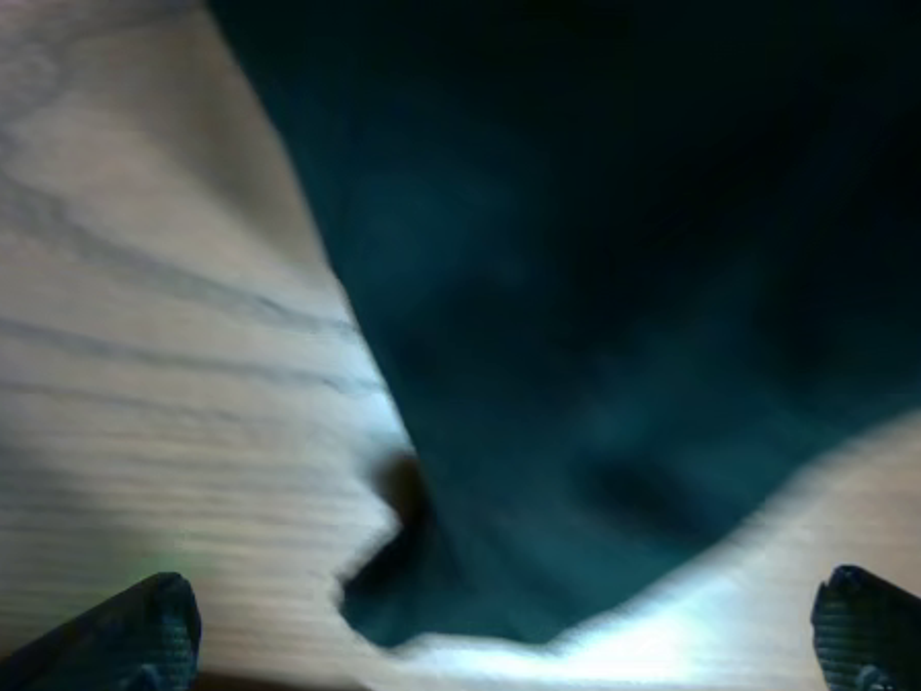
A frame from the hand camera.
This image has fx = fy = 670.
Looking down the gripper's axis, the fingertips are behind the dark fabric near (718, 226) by 47 mm.
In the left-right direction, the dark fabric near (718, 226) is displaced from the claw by 38 mm right.
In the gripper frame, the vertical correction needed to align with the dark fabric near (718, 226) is 43 mm up.
